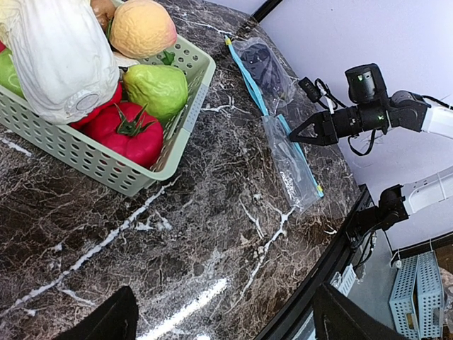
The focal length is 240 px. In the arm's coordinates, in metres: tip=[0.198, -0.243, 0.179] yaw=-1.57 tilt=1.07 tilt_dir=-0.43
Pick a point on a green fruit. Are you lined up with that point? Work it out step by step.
Green fruit: pixel (156, 86)
Going straight down, the gripper lands at: (124, 291)
Error right in the image: about -0.021 m (measured in the arm's xy plane; from this camera angle, the point appears right of the landing spot)
Error up in the image: about 0.192 m
Image right, in the arm's axes = (cos(yaw), sin(yaw)) = (cos(-1.57), sin(-1.57)) = (0.001, -1.000)
Image up, in the arm's axes = (-sin(yaw), cos(yaw)) = (1.000, 0.001)
Move = error right * image right + error up * image up = -0.021 * (0.001, -1.000) + 0.192 * (1.000, 0.001) = (0.192, 0.021) m
Goal = tip + move = (0.198, -0.243) + (0.192, 0.021) = (0.390, -0.222) m
Distance to move = sqrt(0.192^2 + 0.021^2) = 0.193 m
Lined up (within 0.02 m)? 0.193 >= 0.02, so no
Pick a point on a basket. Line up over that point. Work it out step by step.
Basket: pixel (60, 141)
Going straight down, the gripper lands at: (124, 291)
Error right in the image: about -0.092 m
Error up in the image: about 0.117 m
Image right, in the arm's axes = (cos(yaw), sin(yaw)) = (cos(-1.57), sin(-1.57)) = (0.001, -1.000)
Image up, in the arm's axes = (-sin(yaw), cos(yaw)) = (1.000, 0.001)
Move = error right * image right + error up * image up = -0.092 * (0.001, -1.000) + 0.117 * (1.000, 0.001) = (0.117, 0.092) m
Goal = tip + move = (0.198, -0.243) + (0.117, 0.092) = (0.315, -0.151) m
Distance to move = sqrt(0.117^2 + 0.092^2) = 0.149 m
Lined up already (within 0.02 m)? 0.149 >= 0.02, so no
